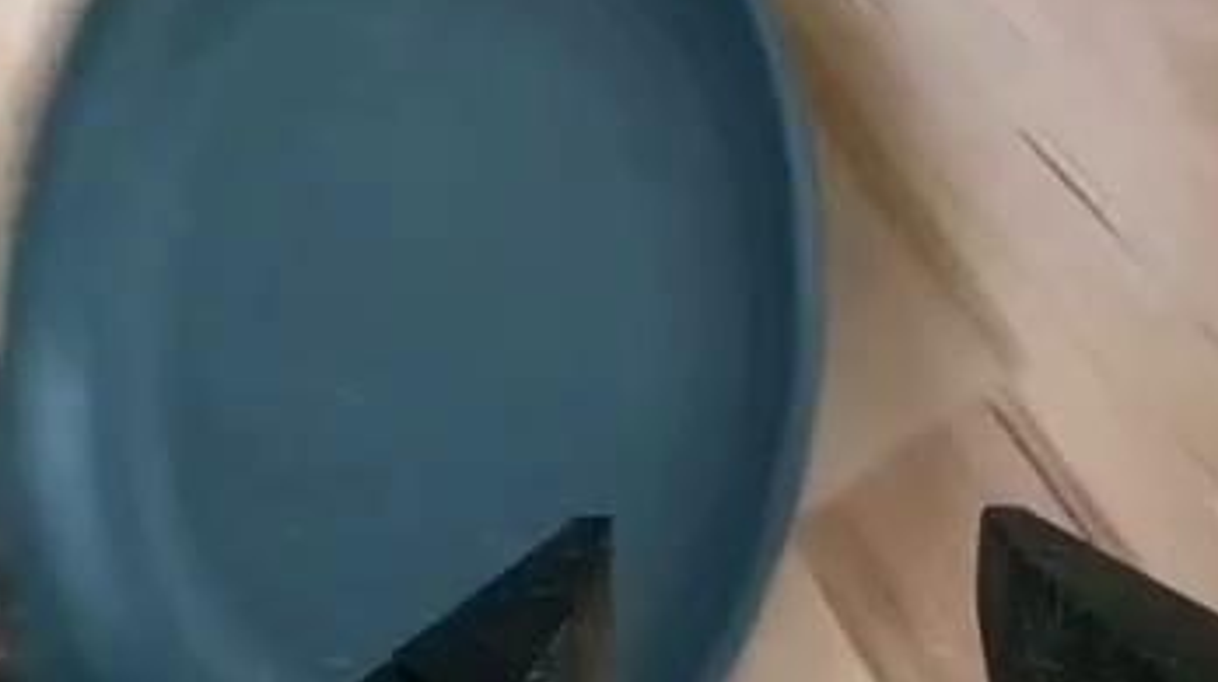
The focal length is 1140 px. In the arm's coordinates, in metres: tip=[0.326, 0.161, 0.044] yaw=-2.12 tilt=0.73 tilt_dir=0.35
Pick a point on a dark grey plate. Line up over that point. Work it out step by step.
Dark grey plate: at (418, 271)
Going straight down, the gripper lands at: (998, 527)
Gap right in the picture ≈ -0.107 m
Gap up in the picture ≈ 0.042 m
Picture right, in the arm's axes = (cos(yaw), sin(yaw)) = (cos(-2.12), sin(-2.12)) = (-0.522, -0.853)
Picture up, in the arm's axes = (-sin(yaw), cos(yaw)) = (0.853, -0.522)
Move = gap right * picture right + gap up * picture up = -0.107 * (-0.522, -0.853) + 0.042 * (0.853, -0.522) = (0.092, 0.069) m
New position = tip + move = (0.326, 0.161) + (0.092, 0.069) = (0.418, 0.230) m
Length of the move = sqrt(0.092^2 + 0.069^2) = 0.115 m
Lined up before moving (within 0.02 m)? 0.115 >= 0.02, so no
